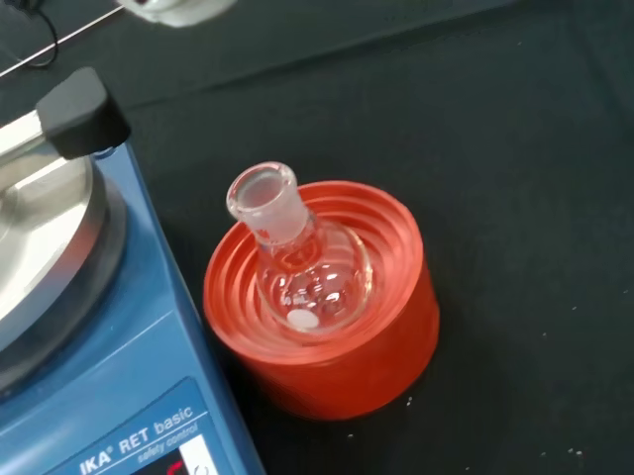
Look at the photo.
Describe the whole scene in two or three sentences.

A clear round-bottom glass flask with an open neck rests in a ridged red stand on a black surface. To the left is a blue IKA RET basic device with a shiny metal dish-like piece and a black handle or grip on top. A blurry white object is partly visible at the top edge.

Assess if point column 224, row 440 is at a larger distance from the camera than point column 236, row 58.

no

Distance of the blue hotplate at column 89, row 386 from the lens?

The camera sees the blue hotplate at column 89, row 386 at a depth of 219 millimetres.

Give me the range from the camera to point column 530, row 135.

Along the camera's viewing axis, point column 530, row 135 is 327 millimetres out.

How far from point column 401, row 272 is the blue hotplate at column 89, row 386?

Point column 401, row 272 lies at a distance from the blue hotplate at column 89, row 386 of about 124 millimetres.

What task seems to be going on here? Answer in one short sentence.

A chemistry lab task seems to be under way, probably handling a glass flask near a hotplate stirrer.

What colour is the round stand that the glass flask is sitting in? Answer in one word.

Red

